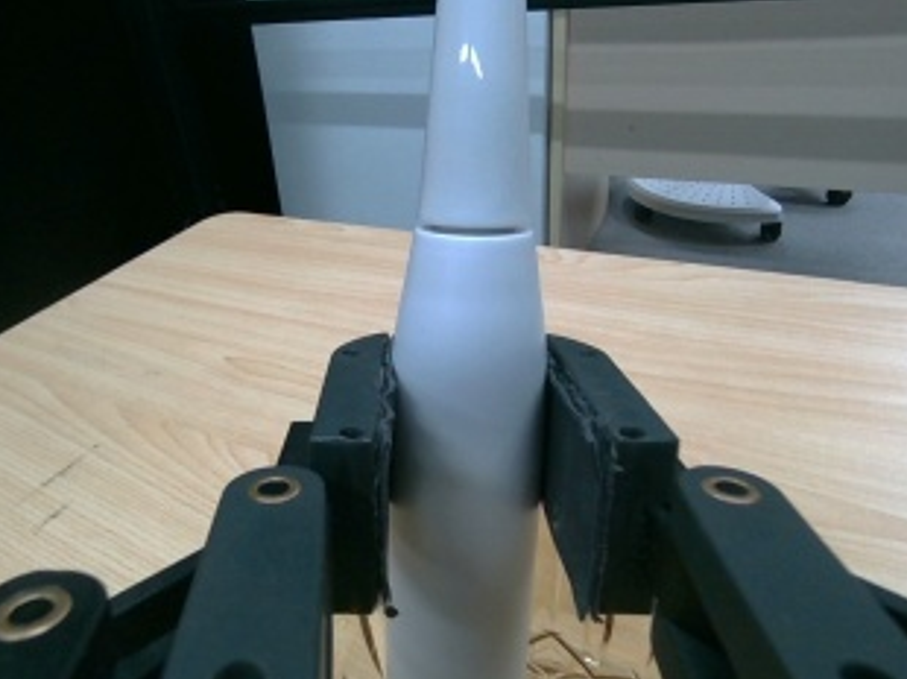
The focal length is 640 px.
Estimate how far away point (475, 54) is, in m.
0.09
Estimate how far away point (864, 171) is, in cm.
114.0
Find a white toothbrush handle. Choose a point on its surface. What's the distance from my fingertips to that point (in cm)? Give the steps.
Where the fingertips would meet: pixel (458, 396), depth: about 11.2 cm
White toothbrush handle: pixel (469, 291), depth: about 8.9 cm
Forward = object depth - fingertip depth = 8.9 - 11.2 = -2.3 cm
Right of the fingertips: about 0.0 cm
Down from the fingertips: about -1.6 cm
Distance = sqrt(forward^2 + right^2 + down^2) = sqrt((-2.3)^2 + 0.0^2 + (-1.6)^2) = 2.8 cm
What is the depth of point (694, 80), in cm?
117.3
